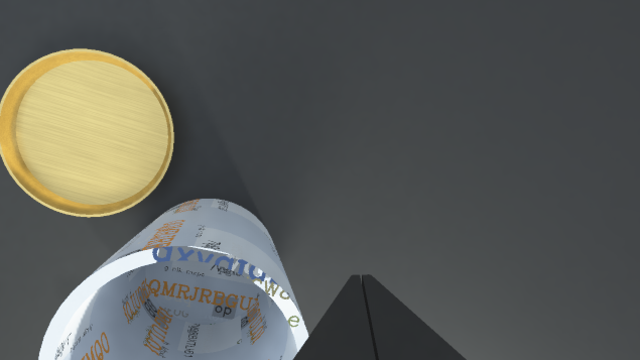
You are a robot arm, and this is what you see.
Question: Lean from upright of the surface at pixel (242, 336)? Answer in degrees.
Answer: 3

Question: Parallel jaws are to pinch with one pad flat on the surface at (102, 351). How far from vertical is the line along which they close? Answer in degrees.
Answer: 88

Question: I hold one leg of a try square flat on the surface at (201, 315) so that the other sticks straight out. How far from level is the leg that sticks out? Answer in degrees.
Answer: 90

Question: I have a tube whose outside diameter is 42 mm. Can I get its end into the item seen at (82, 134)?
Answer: Yes.

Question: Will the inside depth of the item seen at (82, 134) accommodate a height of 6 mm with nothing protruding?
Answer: Yes.

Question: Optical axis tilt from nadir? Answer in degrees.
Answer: 11

